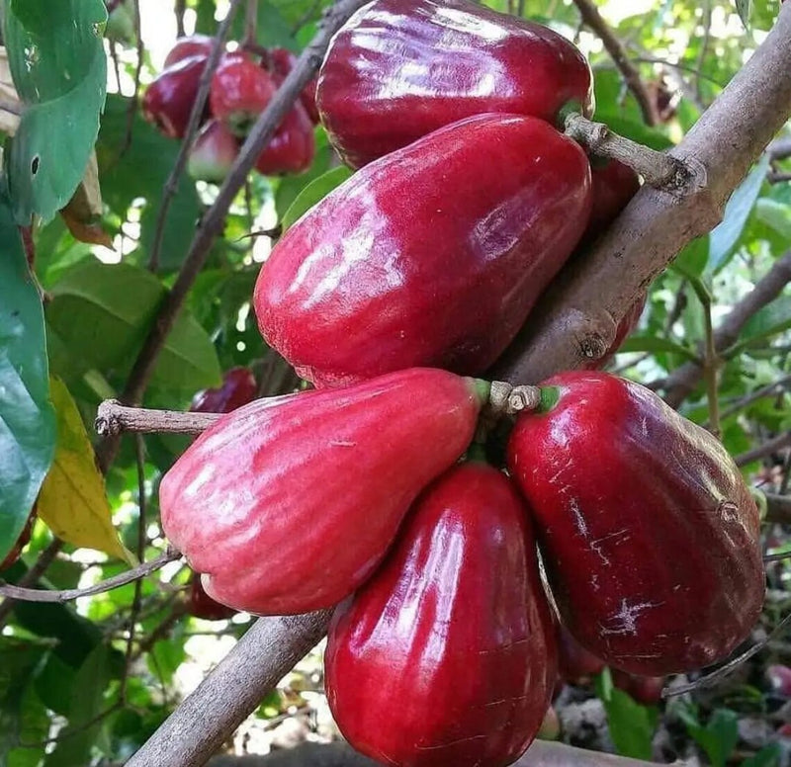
Tell me the actual length of the red fruit at <426, 254>. Measure in inches.
Answer:
Approximately 3.2 in.
What does the red fruit at <426, 254> measure across? Measure in inches.
Answer:
2.0 in or so.
Between the green leaf at <124, 326> and the yellowing leaf at <77, 485>, what's closest to the camera?
Answer:
The yellowing leaf is the nearer one.
Straight-line distance, the yellowing leaf at <77, 485> to the red fruit at <426, 254>? Measure in inches.
Answer:
I'd say 5.9 in.
